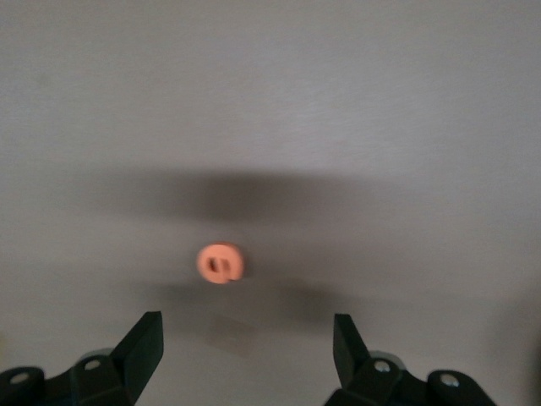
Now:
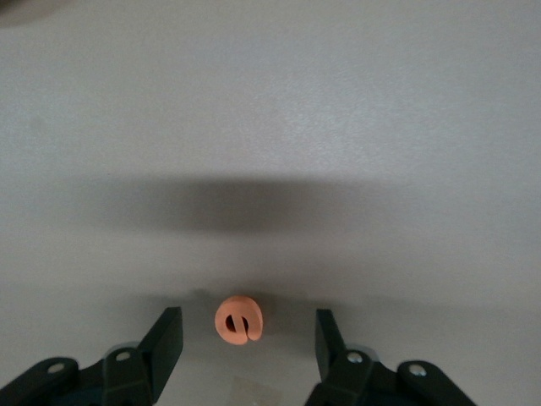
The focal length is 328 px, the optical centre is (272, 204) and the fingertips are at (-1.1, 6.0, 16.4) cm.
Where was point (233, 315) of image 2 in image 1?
[215, 257]
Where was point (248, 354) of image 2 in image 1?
[228, 293]
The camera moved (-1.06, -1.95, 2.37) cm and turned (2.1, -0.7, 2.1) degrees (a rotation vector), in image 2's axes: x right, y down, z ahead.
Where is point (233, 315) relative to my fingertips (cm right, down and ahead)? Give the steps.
Match in image 1: (215, 257)
Lens distortion: small
With the camera's turn undone = (215, 257) rotated by (-2.1, 0.7, -2.1) degrees = (221, 271)
Shift in y = 271 - 315 = -44 px
Pixels from centre = 271 - 204 = 67 px
Depth = (focal length * move down - pixels from centre * move ahead) / shift = (328 * (-1.95) - 67 * 2.37) / (-44) = (-639.6 - 158.79) / (-44) = -798.39 / (-44) = 18.1 cm
Right of the camera = (x - centre x) * depth / focal length = (233 - 272) * 18.1 / 328 = -2.2 cm
Down from the camera = (y - centre y) * depth / focal length = (315 - 204) * 18.1 / 328 = 6.1 cm
From the fingertips = (right, down, depth) - fingertips = (-2.2, 6.1, 18.1) - (-1.1, 6.0, 16.4) = (-1.1, 0.1, 1.7) cm
Between the fingers? no
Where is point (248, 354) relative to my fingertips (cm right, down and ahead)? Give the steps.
Match in image 1: (228, 293)
Lens distortion: small
With the camera's turn undone = (228, 293) rotated by (-2.1, 0.7, -2.1) degrees = (235, 307)
Shift in y = 307 - 354 = -47 px
Pixels from centre = 307 - 204 = 103 px
Depth = (focal length * move down - pixels from centre * move ahead) / shift = (328 * (-1.95) - 103 * 2.37) / (-47) = (-639.6 - 244.11) / (-47) = -883.71 / (-47) = 18.8 cm
Right of the camera = (x - centre x) * depth / focal length = (248 - 272) * 18.8 / 328 = -1.4 cm
Down from the camera = (y - centre y) * depth / focal length = (354 - 204) * 18.8 / 328 = 8.6 cm
From the fingertips = (right, down, depth) - fingertips = (-1.4, 8.6, 18.8) - (-1.1, 6.0, 16.4) = (-0.3, 2.6, 2.4) cm
Between the fingers? no
